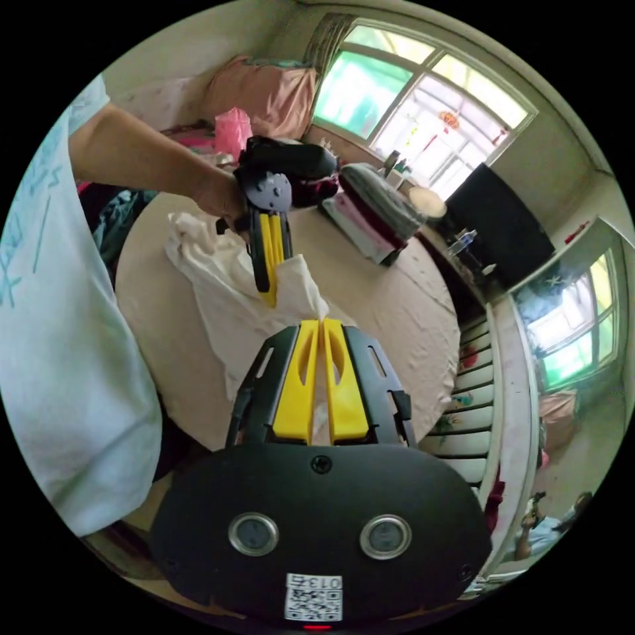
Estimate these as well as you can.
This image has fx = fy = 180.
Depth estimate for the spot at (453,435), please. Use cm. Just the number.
77.8

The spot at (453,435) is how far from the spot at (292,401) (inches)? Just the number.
48.2

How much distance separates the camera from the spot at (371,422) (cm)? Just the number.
6.1

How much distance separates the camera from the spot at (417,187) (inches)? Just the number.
51.9

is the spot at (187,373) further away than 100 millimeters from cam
yes

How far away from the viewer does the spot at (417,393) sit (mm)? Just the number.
516

